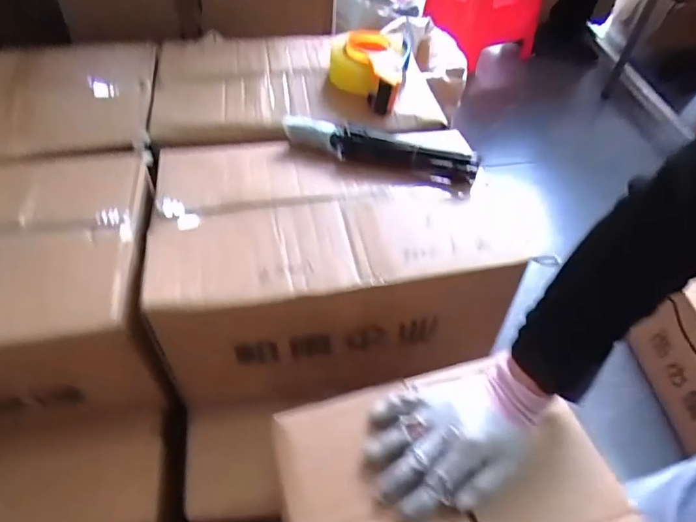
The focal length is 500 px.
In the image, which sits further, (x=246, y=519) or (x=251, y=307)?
(x=246, y=519)

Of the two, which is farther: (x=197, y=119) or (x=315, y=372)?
(x=197, y=119)

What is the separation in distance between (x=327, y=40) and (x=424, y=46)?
488mm

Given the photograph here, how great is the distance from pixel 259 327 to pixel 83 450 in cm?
36.0

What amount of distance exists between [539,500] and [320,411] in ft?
0.678

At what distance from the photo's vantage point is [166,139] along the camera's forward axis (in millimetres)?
740

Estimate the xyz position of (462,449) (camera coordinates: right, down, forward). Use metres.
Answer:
(0.099, 0.164, 0.438)

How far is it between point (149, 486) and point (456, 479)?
0.506 m

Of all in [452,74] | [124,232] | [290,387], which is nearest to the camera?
[124,232]

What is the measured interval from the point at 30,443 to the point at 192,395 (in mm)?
254

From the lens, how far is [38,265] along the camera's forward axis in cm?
61.2

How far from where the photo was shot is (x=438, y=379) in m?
0.506

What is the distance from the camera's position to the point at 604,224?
40.2cm

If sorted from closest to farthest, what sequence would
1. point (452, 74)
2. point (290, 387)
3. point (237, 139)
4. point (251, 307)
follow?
point (251, 307), point (290, 387), point (237, 139), point (452, 74)

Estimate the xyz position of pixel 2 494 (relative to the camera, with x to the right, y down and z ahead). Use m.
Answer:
(-0.465, 0.314, 0.665)

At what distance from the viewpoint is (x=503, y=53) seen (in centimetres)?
199.4

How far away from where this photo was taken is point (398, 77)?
2.524 feet

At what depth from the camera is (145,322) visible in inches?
21.74

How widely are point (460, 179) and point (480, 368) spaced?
283 millimetres

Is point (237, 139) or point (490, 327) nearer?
point (490, 327)

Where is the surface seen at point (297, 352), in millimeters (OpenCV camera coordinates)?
(-66, 118, 645)

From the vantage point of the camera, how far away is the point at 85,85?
2.678 feet

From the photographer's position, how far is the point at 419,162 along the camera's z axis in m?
0.691
